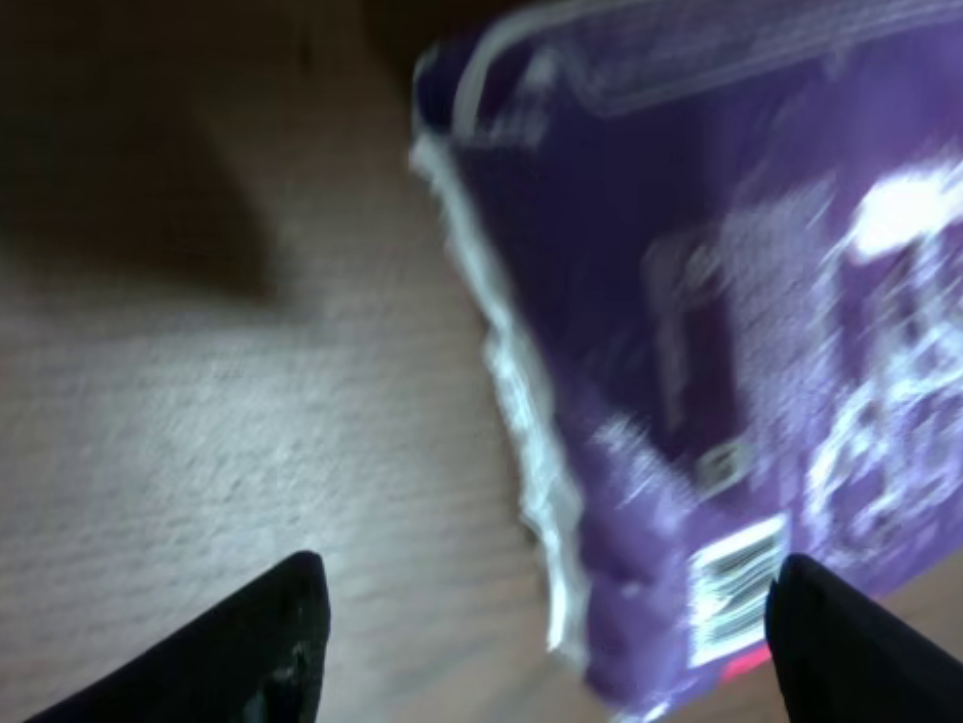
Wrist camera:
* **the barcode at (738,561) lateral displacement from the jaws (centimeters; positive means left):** -3
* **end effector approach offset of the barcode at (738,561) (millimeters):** 17
